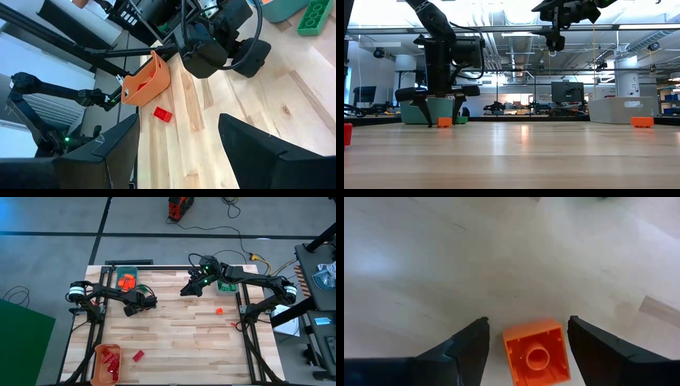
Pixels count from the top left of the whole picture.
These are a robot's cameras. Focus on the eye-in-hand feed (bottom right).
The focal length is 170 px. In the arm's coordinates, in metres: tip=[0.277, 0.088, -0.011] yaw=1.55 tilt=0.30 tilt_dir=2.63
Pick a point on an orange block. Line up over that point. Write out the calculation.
Orange block: pixel (536, 351)
Spot straight below the gripper: (529, 322)
Error right in the picture: about 0.000 m
Error up in the picture: about -0.012 m
Picture right, in the arm's axes = (cos(yaw), sin(yaw)) = (cos(1.55), sin(1.55)) = (0.021, 1.000)
Picture up, in the arm's axes = (-sin(yaw), cos(yaw)) = (-1.000, 0.021)
Move = error right * picture right + error up * picture up = 0.000 * (0.021, 1.000) + (-0.012) * (-1.000, 0.021) = (0.012, 0.000) m
Target = tip + move = (0.277, 0.088) + (0.012, 0.000) = (0.289, 0.088) m
Distance to move = sqrt(0.012^2 + 0.000^2) = 0.012 m
Lined up before the move (within 0.02 m)? 0.012 < 0.02, so yes
